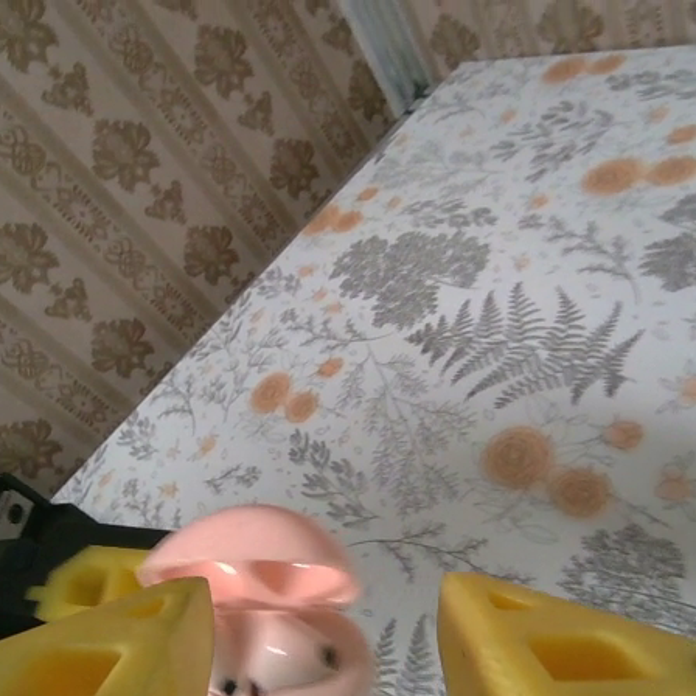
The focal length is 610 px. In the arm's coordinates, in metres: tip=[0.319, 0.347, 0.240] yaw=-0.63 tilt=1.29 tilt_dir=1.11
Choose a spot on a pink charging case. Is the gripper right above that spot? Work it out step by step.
Pink charging case: at (294, 668)
Where the gripper would land: below the image
Offset right in the image ~ -0.020 m
Offset up in the image ~ 0.002 m
Image right, in the arm's axes = (cos(yaw), sin(yaw)) = (cos(-0.63), sin(-0.63)) = (0.808, -0.589)
Image up, in the arm's axes = (-sin(yaw), cos(yaw)) = (0.589, 0.808)
Move = offset right * image right + offset up * image up = -0.020 * (0.808, -0.589) + 0.002 * (0.589, 0.808) = (-0.015, 0.013) m
Goal = tip + move = (0.319, 0.347) + (-0.015, 0.013) = (0.304, 0.360) m
Length of the move = sqrt((-0.015)**2 + 0.013**2) = 0.01985 m
Lined up (within 0.02 m)? 0.01985 < 0.02, so yes
